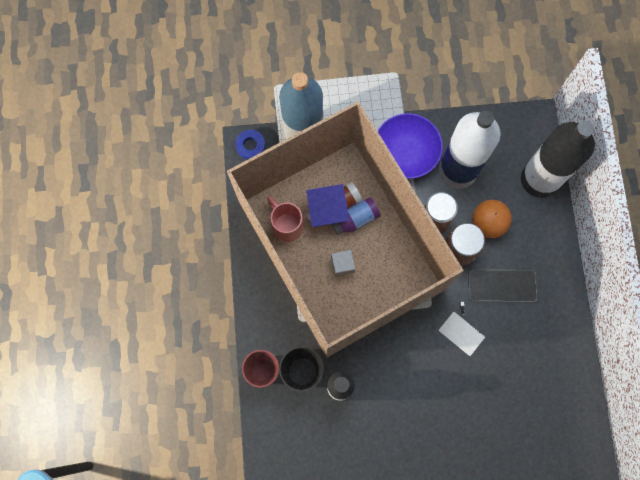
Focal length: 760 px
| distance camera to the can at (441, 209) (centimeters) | 159 |
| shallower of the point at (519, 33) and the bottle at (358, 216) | bottle at (358, 216) |
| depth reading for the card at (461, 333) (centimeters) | 165 |
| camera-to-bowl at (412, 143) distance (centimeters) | 174 |
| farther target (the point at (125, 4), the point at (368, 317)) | point at (125, 4) |
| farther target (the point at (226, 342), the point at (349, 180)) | point at (226, 342) |
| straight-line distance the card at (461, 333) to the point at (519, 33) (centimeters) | 146 |
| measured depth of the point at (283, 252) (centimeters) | 169 |
